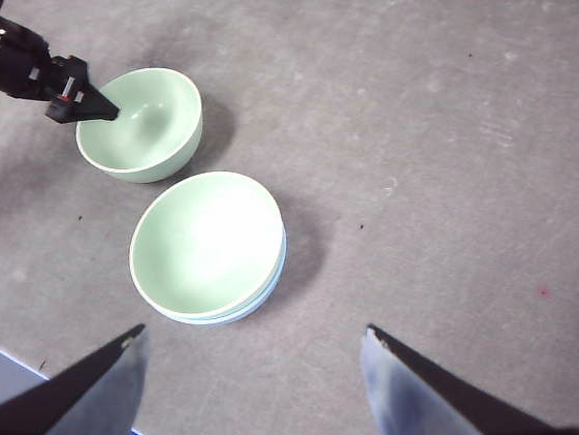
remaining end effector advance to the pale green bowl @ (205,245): 30.9 centimetres
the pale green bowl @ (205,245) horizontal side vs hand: left
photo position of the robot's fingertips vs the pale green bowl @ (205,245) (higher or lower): lower
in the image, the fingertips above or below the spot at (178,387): above
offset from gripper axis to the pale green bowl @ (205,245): left 4.9 centimetres, then down 9.1 centimetres
